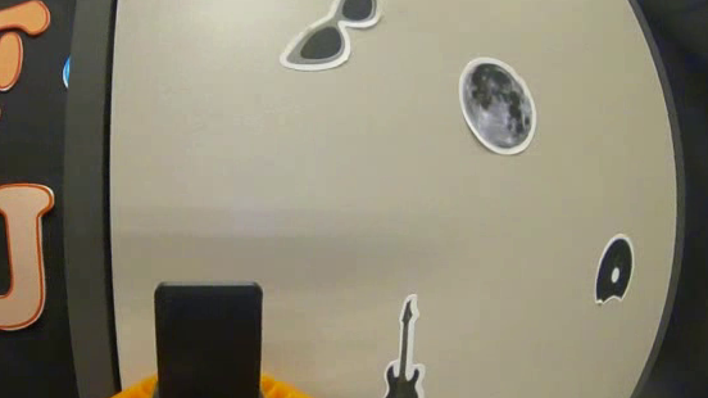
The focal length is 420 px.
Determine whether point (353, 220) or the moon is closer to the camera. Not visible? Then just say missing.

point (353, 220)

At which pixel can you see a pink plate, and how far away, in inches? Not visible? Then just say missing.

missing

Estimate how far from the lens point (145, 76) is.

5.2 inches

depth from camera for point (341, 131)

6.0 inches

